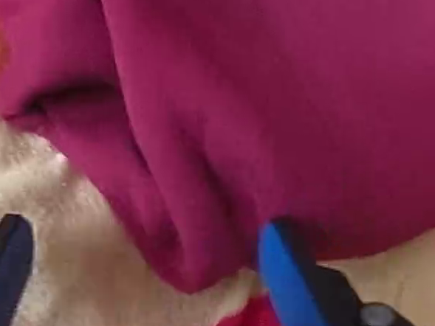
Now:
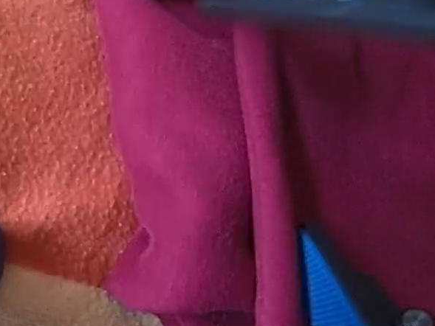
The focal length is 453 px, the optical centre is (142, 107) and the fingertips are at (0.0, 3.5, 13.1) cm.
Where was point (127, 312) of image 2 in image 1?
[15, 134]
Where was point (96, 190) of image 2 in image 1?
out of view
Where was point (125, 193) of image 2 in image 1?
out of view
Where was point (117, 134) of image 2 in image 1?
out of view
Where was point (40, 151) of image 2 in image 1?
out of view
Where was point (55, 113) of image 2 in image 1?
out of view
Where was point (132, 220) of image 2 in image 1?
[6, 52]
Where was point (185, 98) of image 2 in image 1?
out of view
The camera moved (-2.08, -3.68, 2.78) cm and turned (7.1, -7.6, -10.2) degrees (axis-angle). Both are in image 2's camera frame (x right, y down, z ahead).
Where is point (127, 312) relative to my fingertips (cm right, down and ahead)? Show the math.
In image 1: (15, 134)
Lens distortion: too large to triangulate
Depth by eye ≈ 11.6 cm
Right of the camera ≈ -0.4 cm
Down from the camera ≈ 5.7 cm
Offset = (right, down, depth) − fingertips = (-0.4, 5.7, 11.6) − (0.0, 3.5, 13.1) = (-0.4, 2.2, -1.5) cm
Would the fingertips close on that exact spot? maybe
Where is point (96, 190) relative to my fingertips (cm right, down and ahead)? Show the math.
In image 1: out of view, so can't triangulate
Depth by eye ≈ 12.7 cm
Right of the camera = (x − centre x) × depth / focal length = (96 − 142) × 12.7 / 453 = -1.3 cm
Down from the camera = (y − centre y) × depth / focal length = (190 − 107) × 12.7 / 453 = 2.3 cm
Offset = (right, down, depth) − fingertips = (-1.3, 2.3, 12.7) − (0.0, 3.5, 13.1) = (-1.3, -1.2, -0.4) cm
Would the fingertips close on that exact spot? maybe
